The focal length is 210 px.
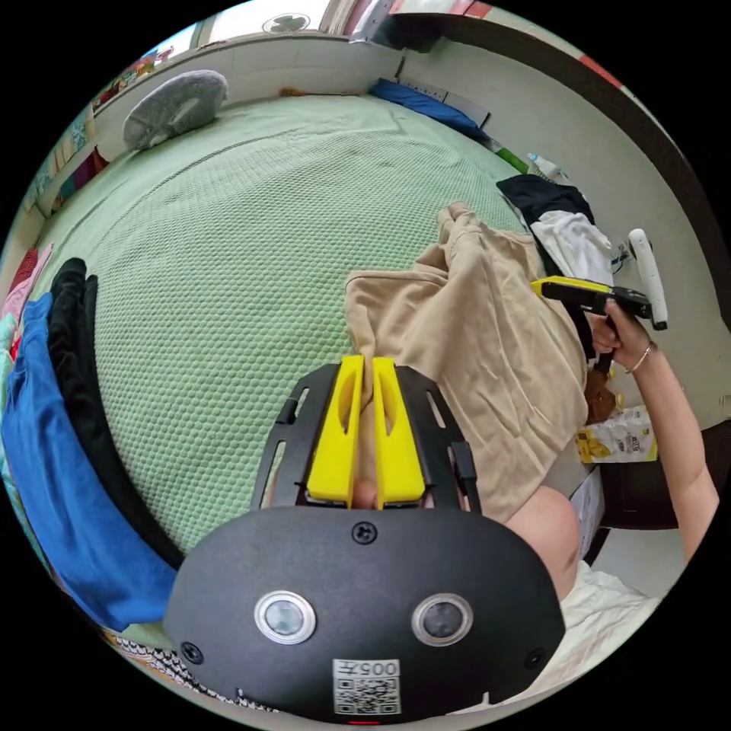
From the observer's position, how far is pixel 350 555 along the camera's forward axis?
1.61 inches

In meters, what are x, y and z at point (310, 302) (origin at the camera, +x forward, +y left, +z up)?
(0.183, 0.051, 0.061)

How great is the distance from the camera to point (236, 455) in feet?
0.463

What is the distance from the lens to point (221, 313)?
160 millimetres

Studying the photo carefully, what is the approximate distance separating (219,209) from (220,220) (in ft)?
0.081

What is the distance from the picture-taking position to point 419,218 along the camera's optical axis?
0.237 meters

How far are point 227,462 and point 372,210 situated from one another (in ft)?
1.020

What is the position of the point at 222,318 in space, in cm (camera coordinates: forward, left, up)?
(15.9, 12.7, 4.5)

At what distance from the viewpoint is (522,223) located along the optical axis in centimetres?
30.5

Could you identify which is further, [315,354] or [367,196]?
[367,196]

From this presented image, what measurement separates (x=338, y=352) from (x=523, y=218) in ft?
1.526

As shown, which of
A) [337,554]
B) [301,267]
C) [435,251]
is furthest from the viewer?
[435,251]

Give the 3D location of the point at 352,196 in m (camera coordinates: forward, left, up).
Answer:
(0.228, 0.020, 0.232)

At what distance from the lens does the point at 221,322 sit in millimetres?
158

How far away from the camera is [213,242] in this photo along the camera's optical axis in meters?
0.170

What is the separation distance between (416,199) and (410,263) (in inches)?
5.42

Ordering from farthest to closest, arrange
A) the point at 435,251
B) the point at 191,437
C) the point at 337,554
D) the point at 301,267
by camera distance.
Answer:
the point at 435,251
the point at 301,267
the point at 191,437
the point at 337,554

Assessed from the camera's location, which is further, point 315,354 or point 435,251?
point 435,251

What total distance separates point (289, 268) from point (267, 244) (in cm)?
4.3

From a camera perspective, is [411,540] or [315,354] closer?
[411,540]

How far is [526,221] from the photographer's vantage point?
0.955 ft

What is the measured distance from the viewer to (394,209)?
23.4 centimetres

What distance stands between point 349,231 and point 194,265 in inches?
6.81
